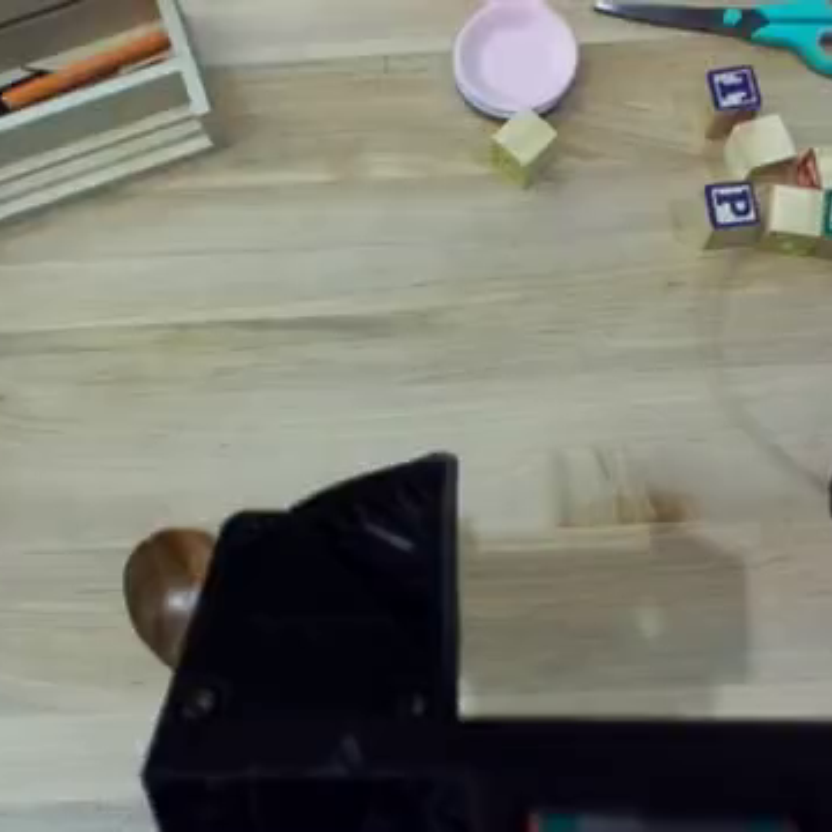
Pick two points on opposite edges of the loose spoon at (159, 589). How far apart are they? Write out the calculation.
Physical span ≈ 6.5 cm
Edges: (142, 642), (180, 528)
Span in the image = √((180 − 142)² + (642 − 528)²) = 120 px
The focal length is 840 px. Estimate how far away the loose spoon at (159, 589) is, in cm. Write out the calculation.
Depth = focal length × physical span ÷ span in the image = 840 × 6.5 ÷ 120 = 45.5 cm
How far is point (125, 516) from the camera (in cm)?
50.2
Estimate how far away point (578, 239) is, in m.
0.532
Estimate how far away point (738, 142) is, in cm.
51.4
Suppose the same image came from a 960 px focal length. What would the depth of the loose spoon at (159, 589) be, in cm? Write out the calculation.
Depth = focal length × physical span ÷ span in the image = 960 × 6.5 ÷ 120 = 52.0 cm
